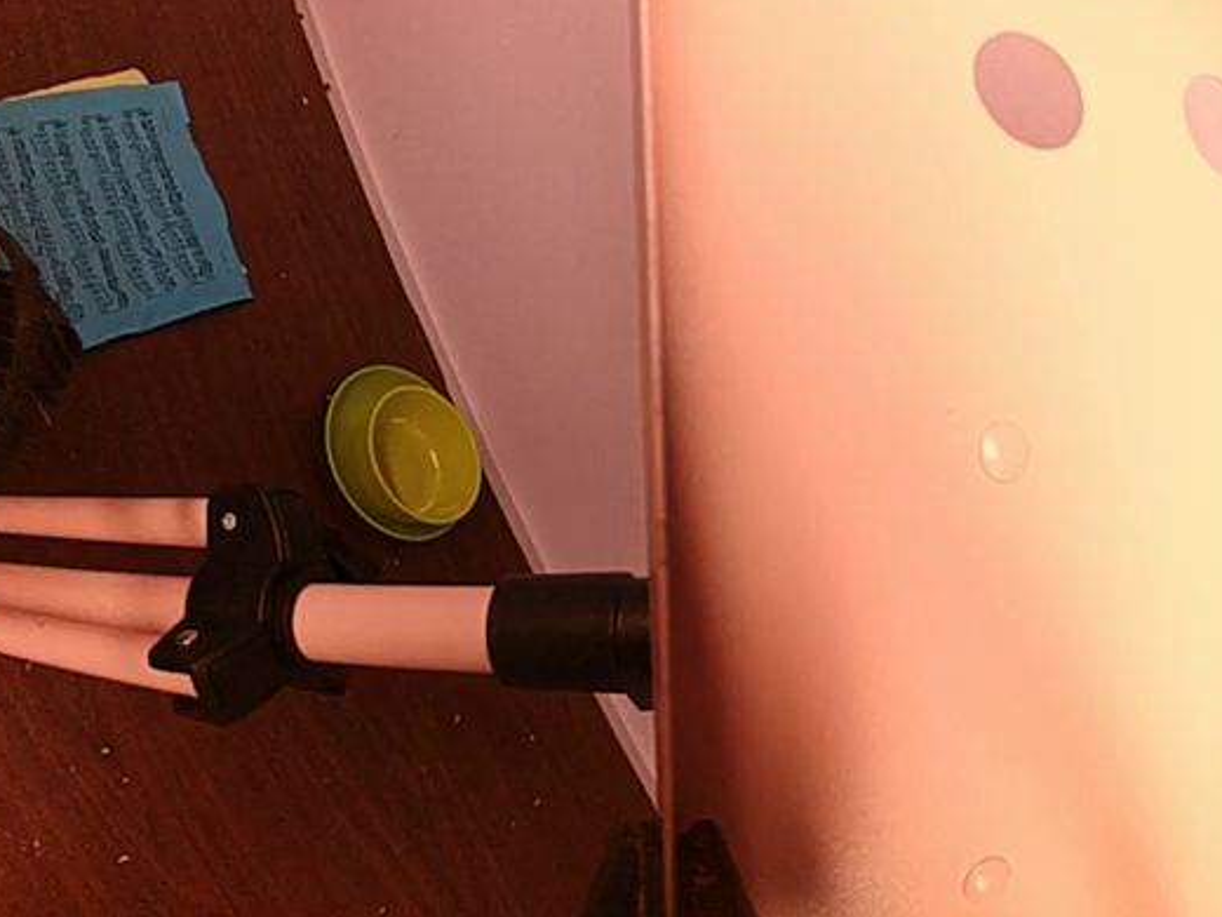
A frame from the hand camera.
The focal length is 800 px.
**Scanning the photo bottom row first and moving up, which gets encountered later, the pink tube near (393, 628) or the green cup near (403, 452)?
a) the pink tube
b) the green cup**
b

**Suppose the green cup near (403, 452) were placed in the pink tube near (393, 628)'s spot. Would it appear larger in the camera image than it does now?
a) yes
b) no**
a

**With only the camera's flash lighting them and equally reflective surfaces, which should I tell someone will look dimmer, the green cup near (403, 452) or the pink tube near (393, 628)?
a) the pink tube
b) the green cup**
b

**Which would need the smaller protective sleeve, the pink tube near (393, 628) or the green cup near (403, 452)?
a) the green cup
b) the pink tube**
b

